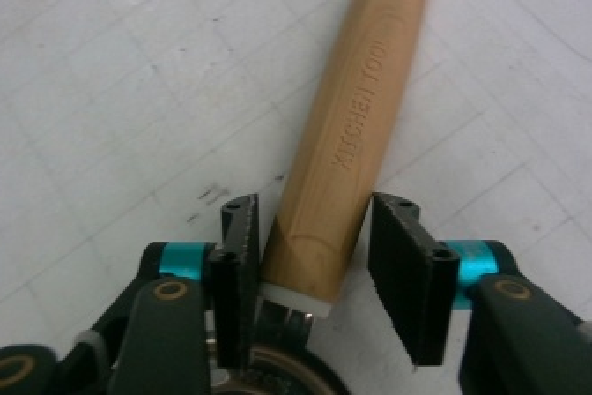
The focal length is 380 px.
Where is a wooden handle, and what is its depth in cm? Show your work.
Position in the image: (337, 163)
Edges: (305, 129), (382, 154)
Size in pixels = sqrt((382 - 305)^2 + (154 - 129)^2) = 81 px
Real size: about 1.9 cm
Distance from the camera = focal length * real size / size in pixels = 380 * 1.9 / 81 = 8.9 cm
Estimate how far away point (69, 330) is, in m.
0.11
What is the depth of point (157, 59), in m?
0.12
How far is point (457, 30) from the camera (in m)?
0.12
